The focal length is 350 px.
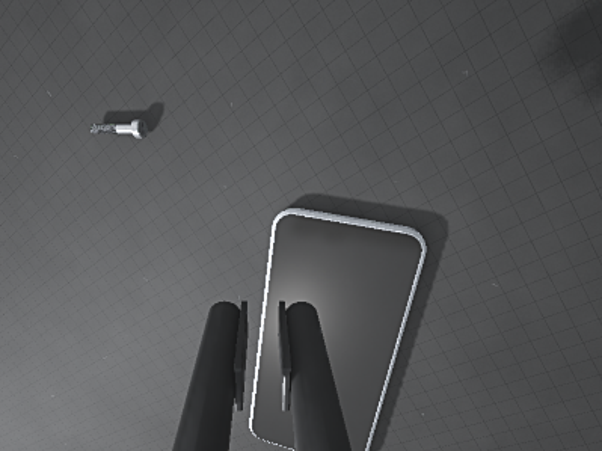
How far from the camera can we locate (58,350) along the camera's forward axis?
24.5 centimetres

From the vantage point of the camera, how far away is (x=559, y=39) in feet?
0.499

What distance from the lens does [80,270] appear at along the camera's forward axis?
0.222 meters

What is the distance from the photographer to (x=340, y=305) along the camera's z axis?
7.30 inches

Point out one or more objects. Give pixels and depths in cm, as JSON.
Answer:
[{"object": "phone", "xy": [352, 309], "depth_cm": 18.5}, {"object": "bolt", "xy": [122, 128], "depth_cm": 18.5}]

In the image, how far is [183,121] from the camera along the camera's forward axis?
18.5cm

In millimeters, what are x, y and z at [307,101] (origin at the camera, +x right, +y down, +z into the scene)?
(1, -58, 173)

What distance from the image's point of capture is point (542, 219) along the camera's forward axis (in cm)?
16.7

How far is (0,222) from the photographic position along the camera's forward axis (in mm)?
225

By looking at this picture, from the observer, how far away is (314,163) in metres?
0.179
